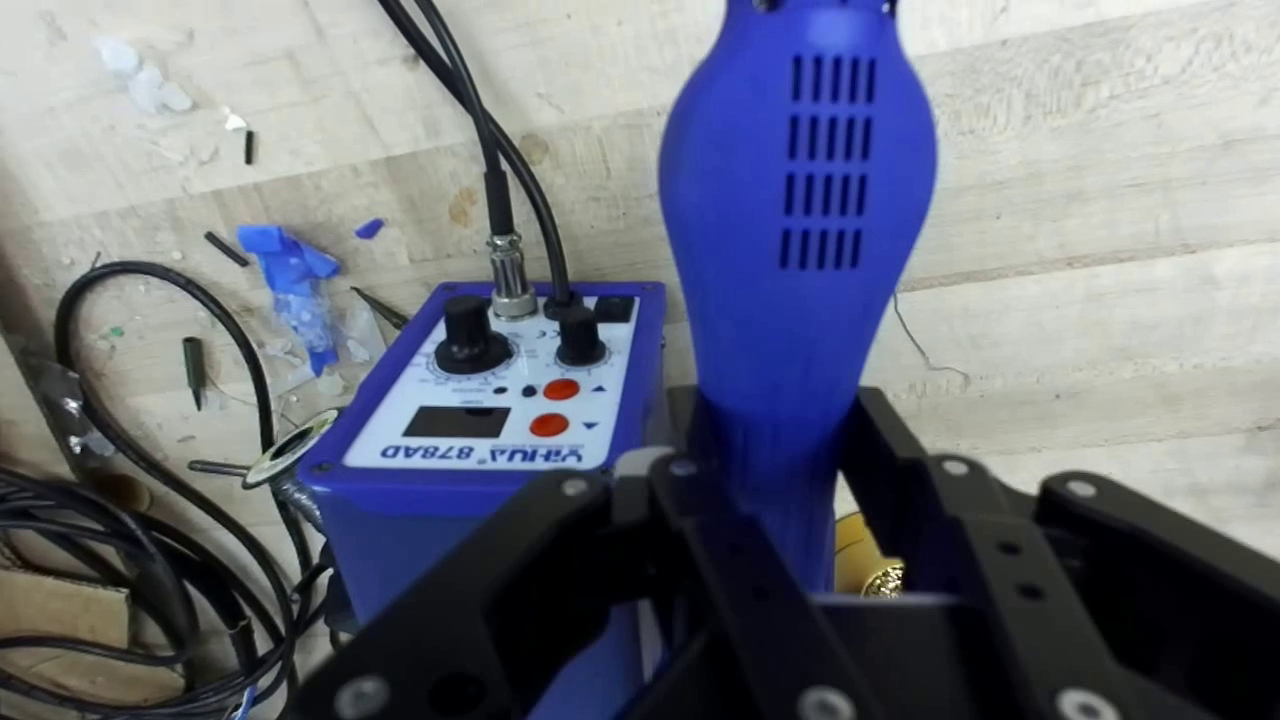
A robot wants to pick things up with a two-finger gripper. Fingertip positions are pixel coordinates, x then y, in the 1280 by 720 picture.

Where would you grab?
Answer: [[258, 310], [355, 298]]

